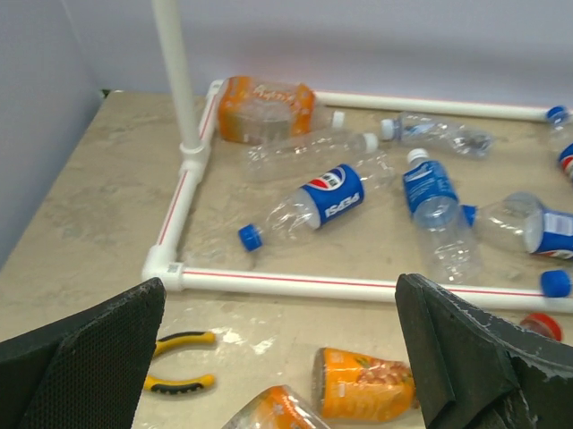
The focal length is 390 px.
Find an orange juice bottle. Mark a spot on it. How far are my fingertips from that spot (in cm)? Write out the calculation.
Where the fingertips would meet: pixel (287, 280), depth ≈ 14.8 cm
Orange juice bottle: pixel (269, 111), depth ≈ 58.1 cm
Ahead = object depth − fingertip depth = 58.1 − 14.8 = 43.3 cm
Right of the fingertips ≈ -4.9 cm
Down from the fingertips ≈ -18.3 cm
Distance = √(ahead² + right² + down²) = √(43.3² + (-4.9)² + (-18.3)²) = 47.3 cm
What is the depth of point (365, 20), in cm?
59.8
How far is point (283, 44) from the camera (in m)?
0.63
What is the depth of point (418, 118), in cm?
61.3
